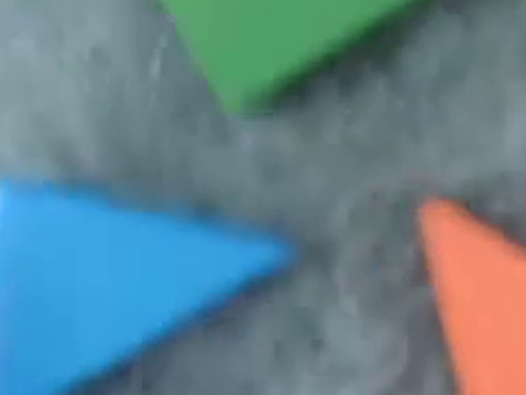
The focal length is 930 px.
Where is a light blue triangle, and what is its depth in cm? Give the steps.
Location: (79, 291)
Endpoints: (21, 182), (123, 363)
Apparent size = √((123 - 21)² + (363 - 182)²) = 208 px
Real size ≈ 2.5 cm
Depth = focal length × real size / apparent size = 930 × 2.5 / 208 = 11.2 cm
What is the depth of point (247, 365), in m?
0.122
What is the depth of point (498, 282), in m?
0.110
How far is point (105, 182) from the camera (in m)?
0.118
